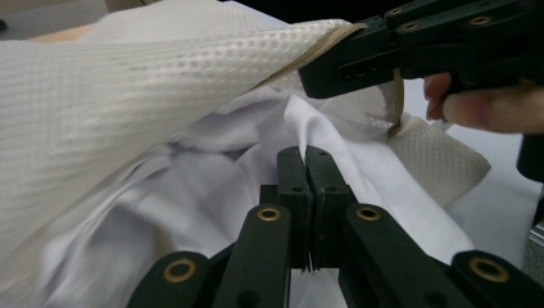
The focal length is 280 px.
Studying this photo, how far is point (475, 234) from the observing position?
0.196 m

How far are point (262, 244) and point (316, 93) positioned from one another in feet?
0.288

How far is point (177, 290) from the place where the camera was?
5.0cm

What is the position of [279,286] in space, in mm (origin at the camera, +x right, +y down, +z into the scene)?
(1, 24, 51)

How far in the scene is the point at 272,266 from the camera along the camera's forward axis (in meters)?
0.055

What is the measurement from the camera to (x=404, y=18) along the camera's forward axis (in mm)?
131

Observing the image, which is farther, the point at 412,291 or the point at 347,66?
the point at 347,66

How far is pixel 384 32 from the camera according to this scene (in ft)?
0.410

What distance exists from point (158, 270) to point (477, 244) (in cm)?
21.6

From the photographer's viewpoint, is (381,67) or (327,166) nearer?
(327,166)

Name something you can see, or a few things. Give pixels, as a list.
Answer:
- white cloth [212,193]
- raised mesh [128,77]

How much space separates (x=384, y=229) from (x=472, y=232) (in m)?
0.181

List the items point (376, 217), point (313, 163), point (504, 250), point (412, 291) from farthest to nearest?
point (504, 250), point (313, 163), point (376, 217), point (412, 291)

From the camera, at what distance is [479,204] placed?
0.699 feet

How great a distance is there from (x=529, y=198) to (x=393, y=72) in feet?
0.598

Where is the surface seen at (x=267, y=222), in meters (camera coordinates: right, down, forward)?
(-0.001, 0.017, 0.068)

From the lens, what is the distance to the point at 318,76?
135 mm

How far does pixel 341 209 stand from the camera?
7.6 centimetres
